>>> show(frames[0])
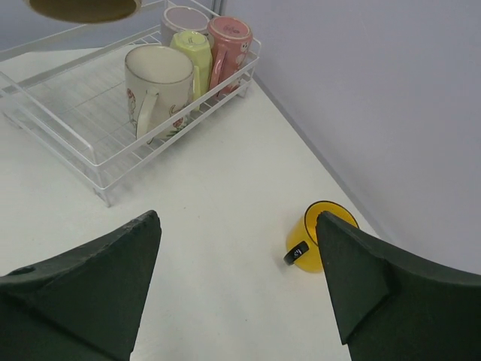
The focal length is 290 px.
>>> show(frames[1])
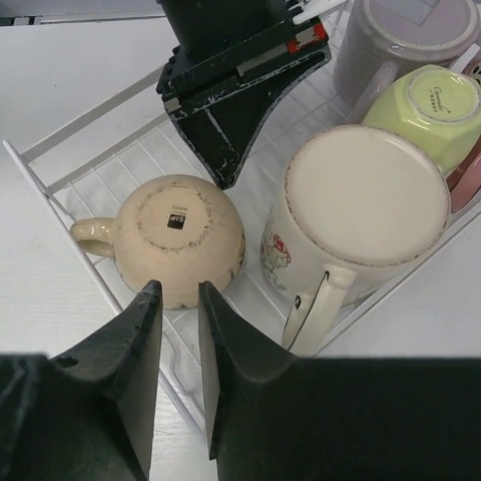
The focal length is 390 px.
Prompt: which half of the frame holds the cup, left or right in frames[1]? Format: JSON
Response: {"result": "right"}

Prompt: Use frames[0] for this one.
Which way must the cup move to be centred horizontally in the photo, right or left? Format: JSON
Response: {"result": "right"}

